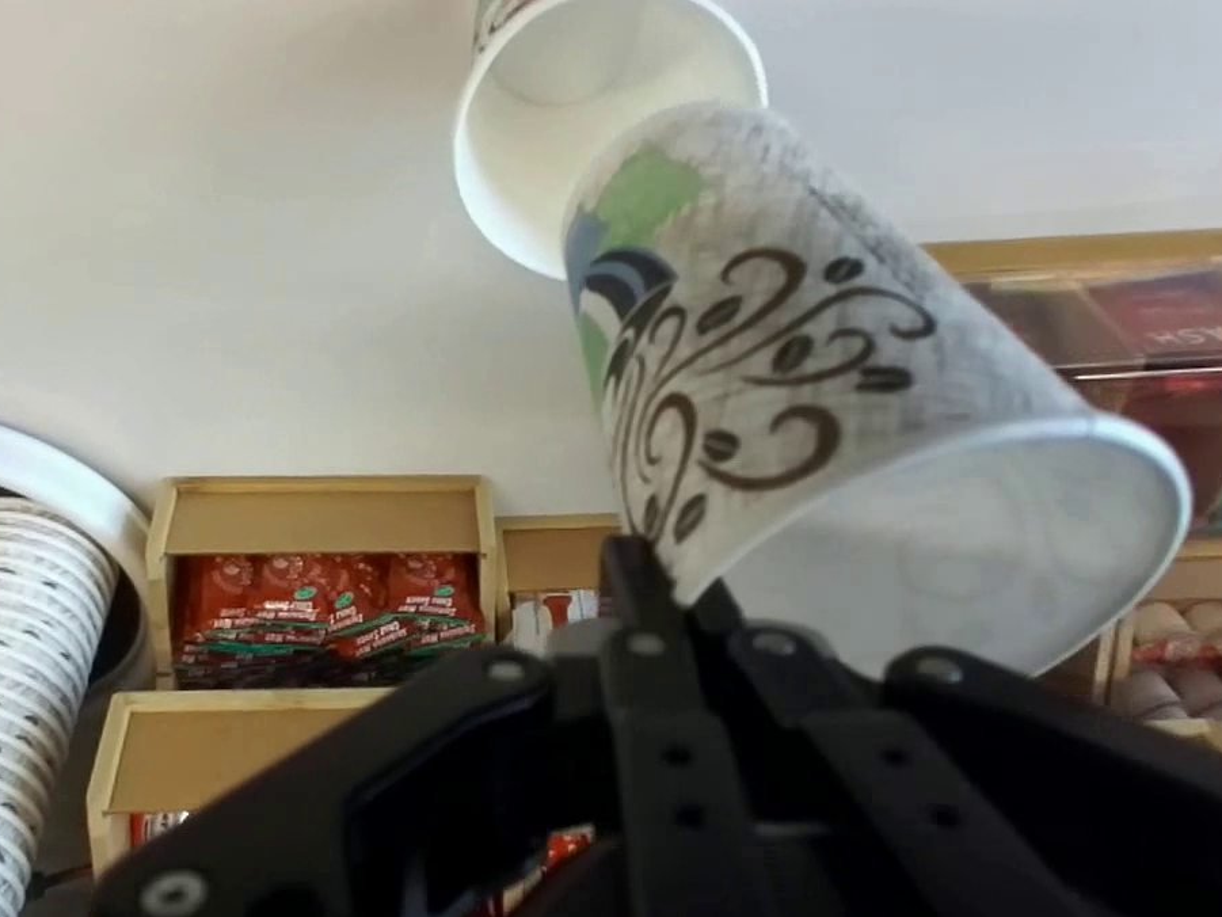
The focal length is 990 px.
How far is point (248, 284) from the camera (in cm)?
42.8
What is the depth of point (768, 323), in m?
0.149
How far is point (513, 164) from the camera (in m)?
0.332
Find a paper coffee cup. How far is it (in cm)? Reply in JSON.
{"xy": [867, 465], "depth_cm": 12.7}
